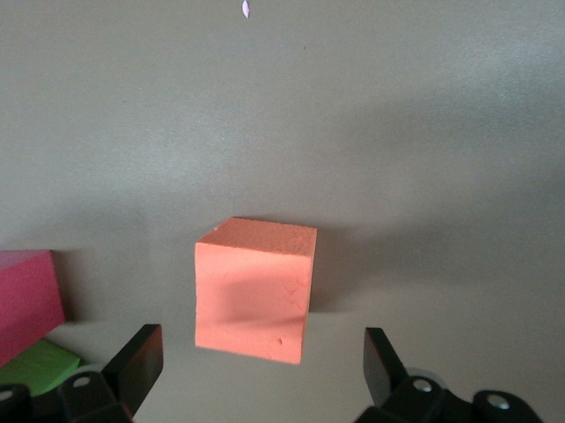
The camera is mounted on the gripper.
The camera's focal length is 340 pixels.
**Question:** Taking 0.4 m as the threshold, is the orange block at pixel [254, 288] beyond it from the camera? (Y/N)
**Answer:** N.

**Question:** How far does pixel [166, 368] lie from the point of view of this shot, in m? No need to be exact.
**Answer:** About 0.27 m.

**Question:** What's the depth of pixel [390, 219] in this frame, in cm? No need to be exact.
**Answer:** About 22 cm.

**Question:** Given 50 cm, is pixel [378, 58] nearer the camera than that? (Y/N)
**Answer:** Y.

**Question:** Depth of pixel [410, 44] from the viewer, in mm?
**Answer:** About 193 mm.

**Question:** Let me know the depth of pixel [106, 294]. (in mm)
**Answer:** About 261 mm.

